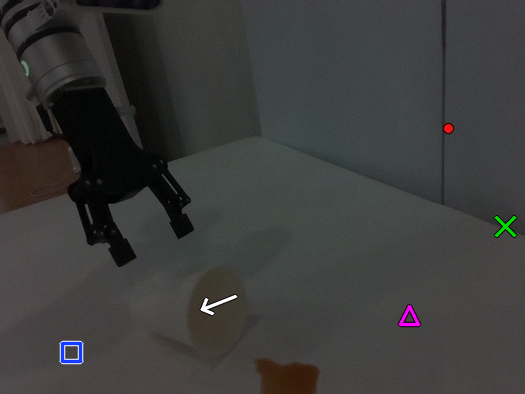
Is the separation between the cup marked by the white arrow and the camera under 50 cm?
yes
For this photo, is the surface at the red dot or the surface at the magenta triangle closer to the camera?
the surface at the magenta triangle
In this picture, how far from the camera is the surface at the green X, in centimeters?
roughly 55.1 cm
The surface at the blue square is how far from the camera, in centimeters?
roughly 44.5 cm
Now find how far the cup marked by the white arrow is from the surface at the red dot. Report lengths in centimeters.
roughly 35.8 cm
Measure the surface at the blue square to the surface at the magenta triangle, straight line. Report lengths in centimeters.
roughly 29.9 cm
